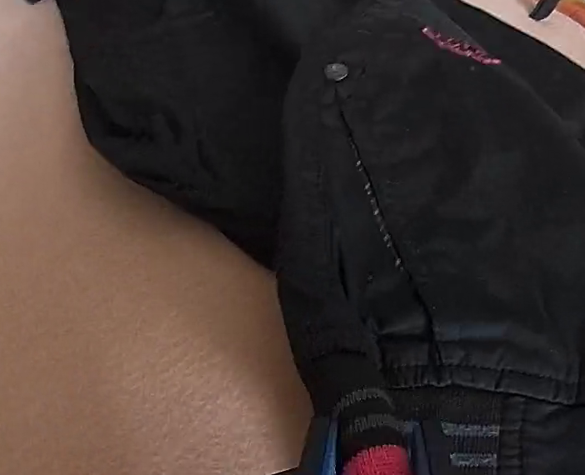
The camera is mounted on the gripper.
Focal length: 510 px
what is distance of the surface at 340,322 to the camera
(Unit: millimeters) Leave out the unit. 136
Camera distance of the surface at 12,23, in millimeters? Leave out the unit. 298
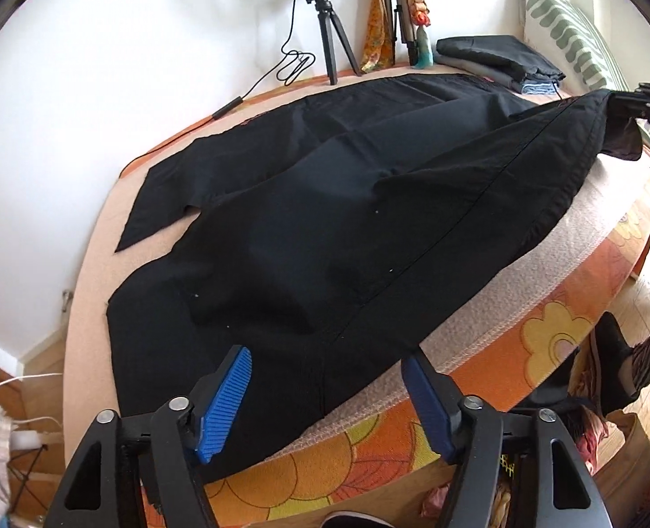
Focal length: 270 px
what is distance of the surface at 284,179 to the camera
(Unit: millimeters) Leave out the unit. 187
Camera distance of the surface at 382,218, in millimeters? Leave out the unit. 176
